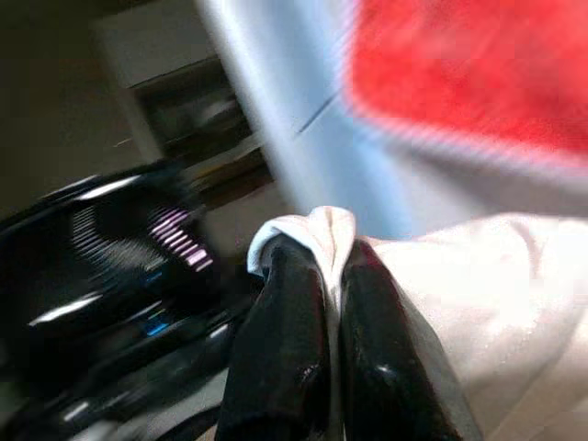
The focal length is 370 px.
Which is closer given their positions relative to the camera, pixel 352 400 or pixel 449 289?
pixel 352 400

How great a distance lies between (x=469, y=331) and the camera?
0.286 ft

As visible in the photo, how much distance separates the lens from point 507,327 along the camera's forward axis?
87 millimetres

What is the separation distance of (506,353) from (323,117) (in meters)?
0.30

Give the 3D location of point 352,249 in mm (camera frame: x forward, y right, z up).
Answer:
(85, 14, -7)

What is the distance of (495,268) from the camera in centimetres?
9.5

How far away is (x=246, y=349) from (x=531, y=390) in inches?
2.65

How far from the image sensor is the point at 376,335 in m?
0.06

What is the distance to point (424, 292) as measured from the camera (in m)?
0.09

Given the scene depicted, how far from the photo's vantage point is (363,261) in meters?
0.08

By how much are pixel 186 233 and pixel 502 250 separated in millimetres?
807

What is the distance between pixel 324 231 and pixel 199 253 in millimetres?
798

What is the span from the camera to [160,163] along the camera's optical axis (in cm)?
85.8

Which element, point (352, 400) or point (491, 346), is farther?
point (491, 346)

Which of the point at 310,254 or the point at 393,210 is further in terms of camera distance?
the point at 393,210

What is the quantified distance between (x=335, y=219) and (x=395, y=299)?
0.03 metres

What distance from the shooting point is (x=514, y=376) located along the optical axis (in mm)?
82

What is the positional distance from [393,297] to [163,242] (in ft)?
2.72

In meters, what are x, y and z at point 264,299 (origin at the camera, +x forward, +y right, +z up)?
(0.070, -0.005, -0.016)

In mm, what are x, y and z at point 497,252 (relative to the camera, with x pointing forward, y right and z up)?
(99, 55, -9)

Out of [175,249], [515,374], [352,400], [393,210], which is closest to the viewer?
[352,400]

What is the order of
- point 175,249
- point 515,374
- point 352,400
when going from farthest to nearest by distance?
point 175,249, point 515,374, point 352,400

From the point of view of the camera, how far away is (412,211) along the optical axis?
11.50 inches
